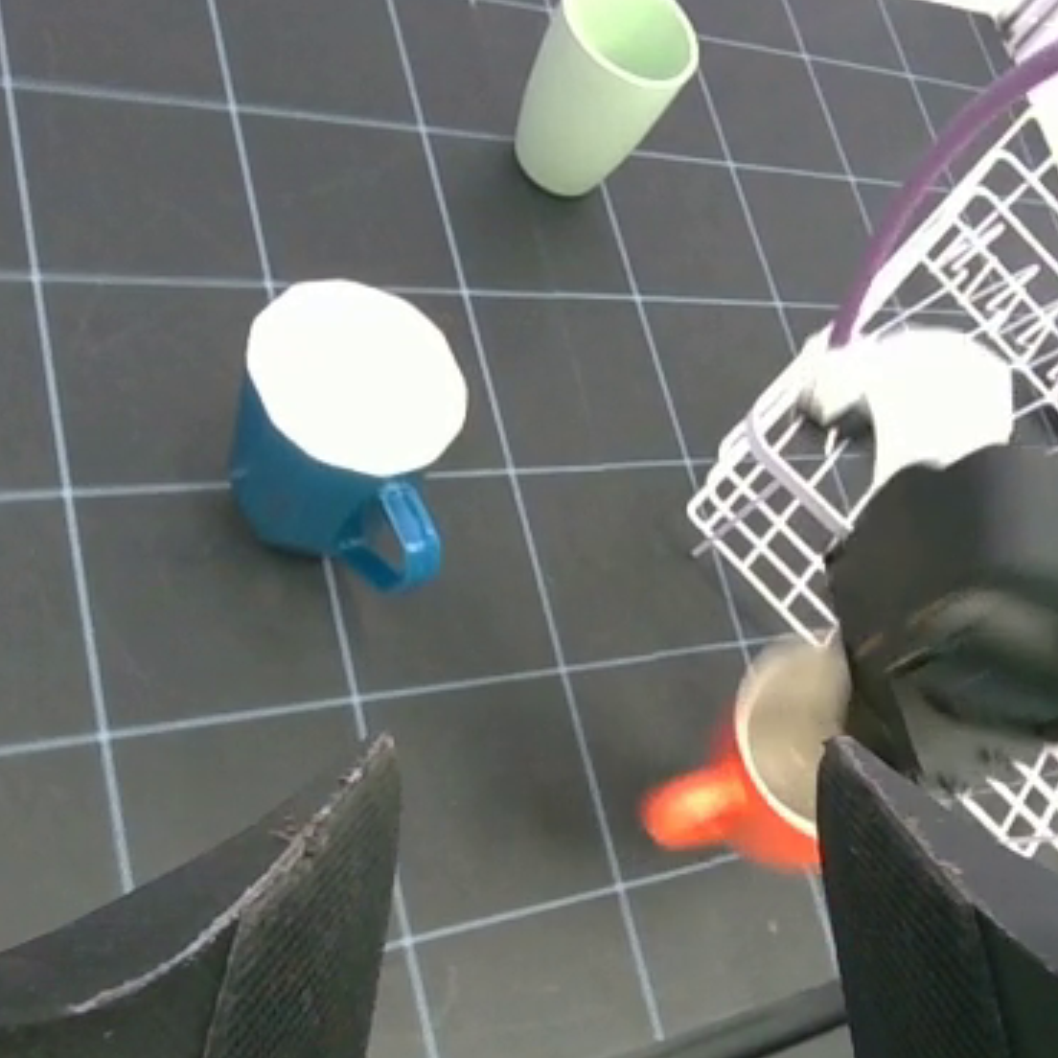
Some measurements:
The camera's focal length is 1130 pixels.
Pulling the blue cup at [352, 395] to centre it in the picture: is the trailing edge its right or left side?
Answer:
left
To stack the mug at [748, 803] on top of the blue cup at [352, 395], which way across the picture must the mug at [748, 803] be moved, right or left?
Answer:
left
